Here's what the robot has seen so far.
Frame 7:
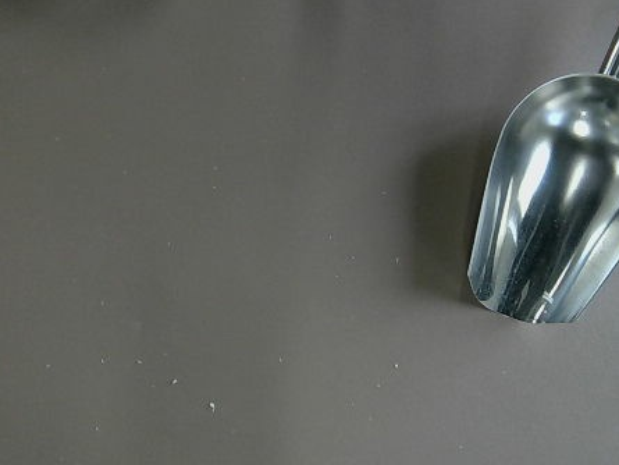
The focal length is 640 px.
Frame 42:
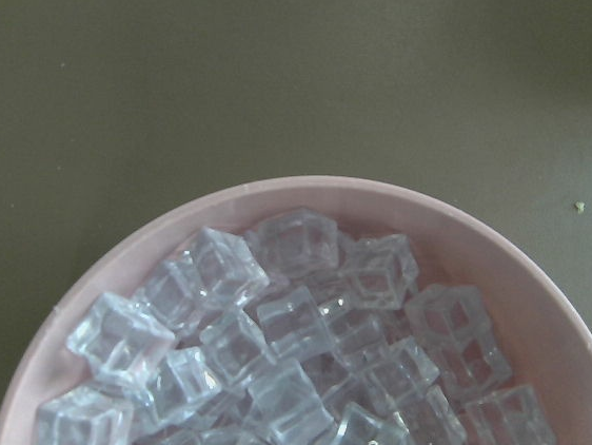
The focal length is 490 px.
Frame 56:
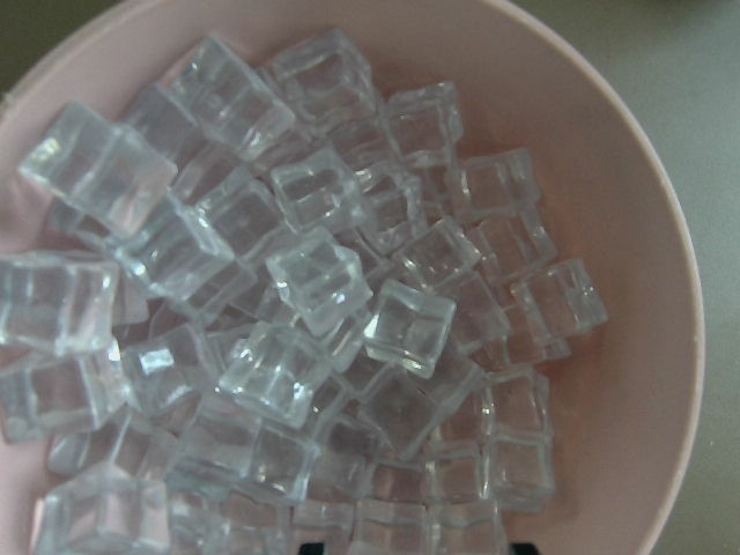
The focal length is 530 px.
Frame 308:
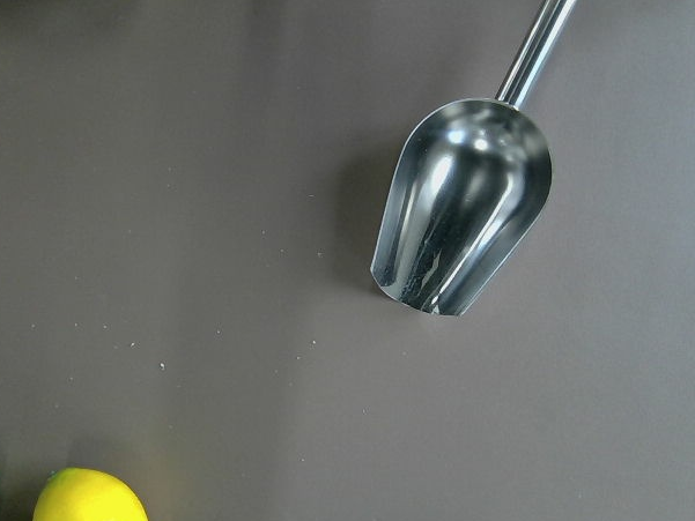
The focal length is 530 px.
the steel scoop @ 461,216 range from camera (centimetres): 35.7
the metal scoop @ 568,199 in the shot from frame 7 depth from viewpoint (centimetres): 36.8
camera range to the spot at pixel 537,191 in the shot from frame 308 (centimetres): 34.2
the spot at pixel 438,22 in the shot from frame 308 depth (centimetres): 37.5
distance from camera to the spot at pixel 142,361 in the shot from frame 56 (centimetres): 15.3
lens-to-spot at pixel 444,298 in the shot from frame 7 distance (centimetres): 39.0
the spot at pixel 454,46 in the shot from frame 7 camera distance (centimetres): 39.9
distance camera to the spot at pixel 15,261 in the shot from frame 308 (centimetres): 40.0
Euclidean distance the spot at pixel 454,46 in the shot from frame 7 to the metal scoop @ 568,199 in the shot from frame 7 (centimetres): 11.9
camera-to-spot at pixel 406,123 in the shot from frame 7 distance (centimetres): 39.8
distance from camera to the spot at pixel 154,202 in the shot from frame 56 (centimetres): 13.3
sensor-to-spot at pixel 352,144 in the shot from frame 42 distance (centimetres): 25.6
